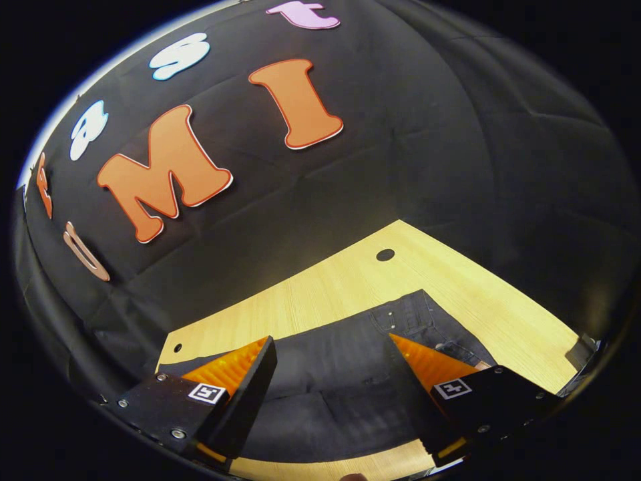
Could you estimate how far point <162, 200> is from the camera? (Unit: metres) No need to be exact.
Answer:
Roughly 0.42 metres.
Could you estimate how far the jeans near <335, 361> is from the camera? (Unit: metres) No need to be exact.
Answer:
Roughly 0.34 metres.
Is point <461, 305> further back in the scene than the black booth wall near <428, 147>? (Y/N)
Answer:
N.
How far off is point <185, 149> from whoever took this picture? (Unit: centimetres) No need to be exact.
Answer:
Roughly 39 centimetres.
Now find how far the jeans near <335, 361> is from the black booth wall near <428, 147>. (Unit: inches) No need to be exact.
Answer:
Roughly 28 inches.
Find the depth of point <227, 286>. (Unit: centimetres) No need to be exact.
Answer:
Roughly 63 centimetres.
